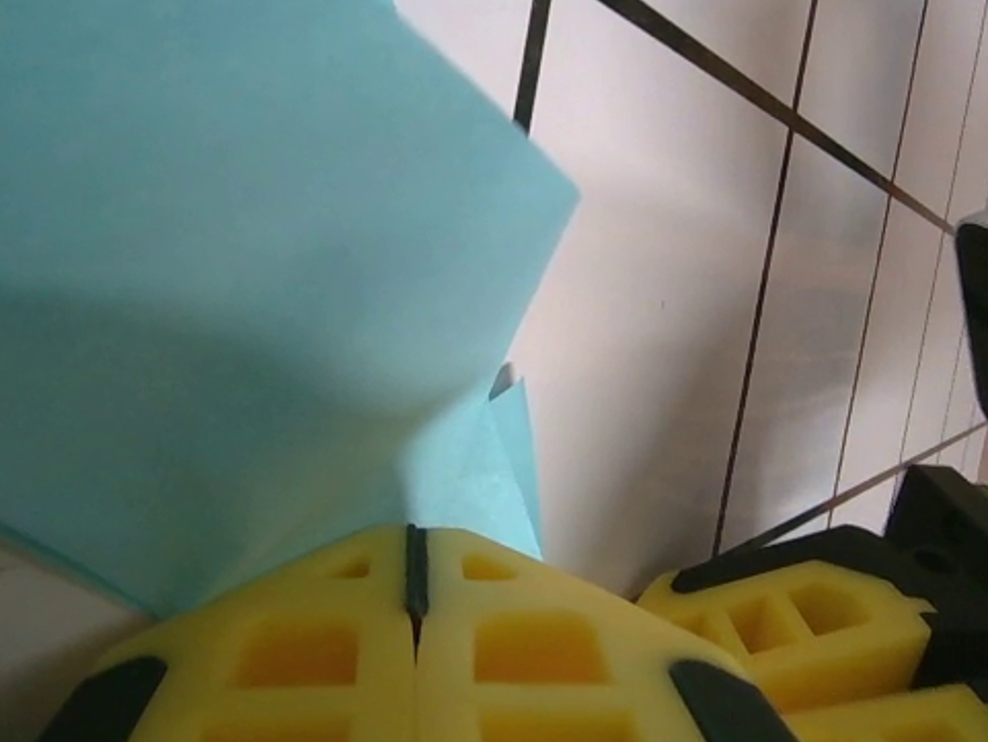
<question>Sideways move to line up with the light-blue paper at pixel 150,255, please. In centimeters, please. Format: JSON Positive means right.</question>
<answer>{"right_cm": -2}</answer>
